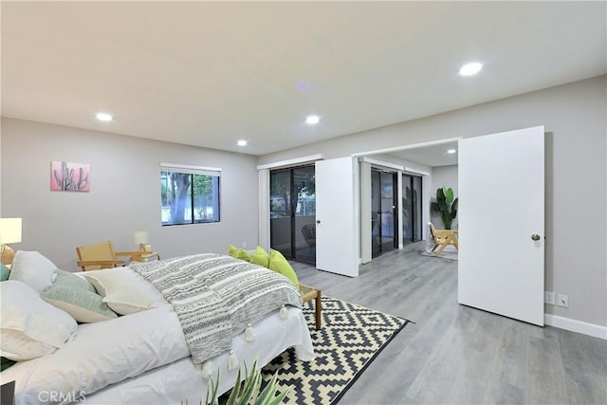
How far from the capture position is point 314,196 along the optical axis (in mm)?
5035

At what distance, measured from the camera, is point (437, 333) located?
243 centimetres

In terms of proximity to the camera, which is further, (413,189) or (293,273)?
(413,189)

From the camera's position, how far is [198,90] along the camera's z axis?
250cm

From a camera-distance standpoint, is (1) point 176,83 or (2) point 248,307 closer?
(2) point 248,307

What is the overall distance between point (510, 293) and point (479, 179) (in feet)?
4.19

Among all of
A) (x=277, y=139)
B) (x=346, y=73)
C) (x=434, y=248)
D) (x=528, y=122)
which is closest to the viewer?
(x=346, y=73)

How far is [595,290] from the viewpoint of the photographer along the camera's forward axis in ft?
7.68

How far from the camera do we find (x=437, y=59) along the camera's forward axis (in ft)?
6.57

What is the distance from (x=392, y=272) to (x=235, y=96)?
3762 millimetres

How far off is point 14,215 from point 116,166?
4.24ft

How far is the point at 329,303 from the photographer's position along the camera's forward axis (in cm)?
313

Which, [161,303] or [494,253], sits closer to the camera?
[161,303]

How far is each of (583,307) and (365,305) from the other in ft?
6.72

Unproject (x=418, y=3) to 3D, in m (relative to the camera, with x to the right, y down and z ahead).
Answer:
(0.66, -1.15, 1.44)

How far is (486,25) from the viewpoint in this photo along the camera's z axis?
1622 millimetres

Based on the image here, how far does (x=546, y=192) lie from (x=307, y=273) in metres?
3.39

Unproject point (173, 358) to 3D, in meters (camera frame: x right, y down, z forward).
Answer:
(-0.72, 0.86, 1.38)

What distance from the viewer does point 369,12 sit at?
59.1 inches

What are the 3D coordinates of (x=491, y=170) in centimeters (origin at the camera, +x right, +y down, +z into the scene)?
(212, -36, 281)

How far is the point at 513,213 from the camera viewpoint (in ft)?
8.74

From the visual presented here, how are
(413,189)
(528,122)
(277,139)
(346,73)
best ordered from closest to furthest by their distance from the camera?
(346,73), (528,122), (277,139), (413,189)

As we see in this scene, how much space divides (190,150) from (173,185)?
0.74 metres
